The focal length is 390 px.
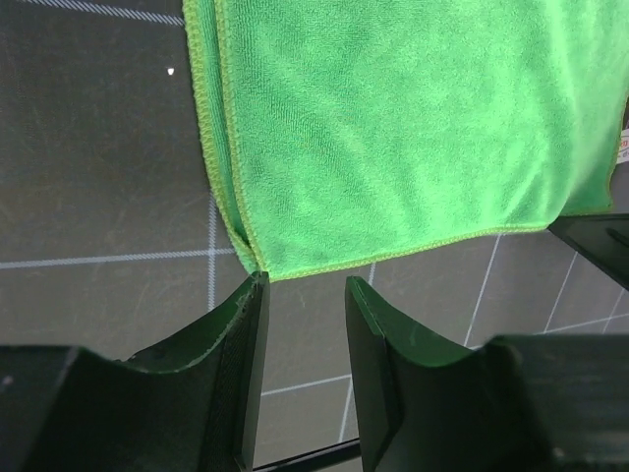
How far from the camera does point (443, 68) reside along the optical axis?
21.5cm

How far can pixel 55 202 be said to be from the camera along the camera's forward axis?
0.170 meters

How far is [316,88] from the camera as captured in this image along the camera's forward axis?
0.639ft

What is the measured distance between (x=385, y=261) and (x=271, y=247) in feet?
0.279

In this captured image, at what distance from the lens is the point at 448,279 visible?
28.9 cm

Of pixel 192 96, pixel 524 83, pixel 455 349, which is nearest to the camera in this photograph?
pixel 455 349

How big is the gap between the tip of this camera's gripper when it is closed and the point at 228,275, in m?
0.082

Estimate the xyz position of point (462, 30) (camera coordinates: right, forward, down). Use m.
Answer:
(0.081, 0.210, -0.114)

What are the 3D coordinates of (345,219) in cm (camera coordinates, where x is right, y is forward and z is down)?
(1.8, 22.7, -1.1)

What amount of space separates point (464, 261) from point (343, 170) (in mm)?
131

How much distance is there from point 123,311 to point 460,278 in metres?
0.231

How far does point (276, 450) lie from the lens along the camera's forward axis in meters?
0.288

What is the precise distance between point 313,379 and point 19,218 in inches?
7.81

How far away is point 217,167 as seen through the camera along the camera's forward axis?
7.51 inches

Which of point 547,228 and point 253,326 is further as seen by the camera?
point 547,228

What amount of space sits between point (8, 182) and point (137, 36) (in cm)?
8.2

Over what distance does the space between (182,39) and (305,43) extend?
5.7 cm

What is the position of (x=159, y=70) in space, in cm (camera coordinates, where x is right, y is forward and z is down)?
(-6.8, 16.7, -7.3)

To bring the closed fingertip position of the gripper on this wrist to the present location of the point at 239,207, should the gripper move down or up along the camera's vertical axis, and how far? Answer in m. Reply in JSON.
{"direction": "up", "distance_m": 0.034}

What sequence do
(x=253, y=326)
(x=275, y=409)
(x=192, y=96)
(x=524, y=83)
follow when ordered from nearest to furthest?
(x=253, y=326)
(x=192, y=96)
(x=524, y=83)
(x=275, y=409)

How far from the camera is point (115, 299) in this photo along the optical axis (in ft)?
0.647

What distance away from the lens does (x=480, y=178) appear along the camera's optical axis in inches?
10.03

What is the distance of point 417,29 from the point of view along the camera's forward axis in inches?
7.92

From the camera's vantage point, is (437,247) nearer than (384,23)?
No

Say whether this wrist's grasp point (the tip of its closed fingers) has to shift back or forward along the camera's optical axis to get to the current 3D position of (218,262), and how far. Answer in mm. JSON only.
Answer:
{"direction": "forward", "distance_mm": 62}

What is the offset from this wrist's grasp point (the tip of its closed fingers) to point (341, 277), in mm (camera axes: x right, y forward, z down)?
(20, 99, 7)

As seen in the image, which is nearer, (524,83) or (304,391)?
(524,83)
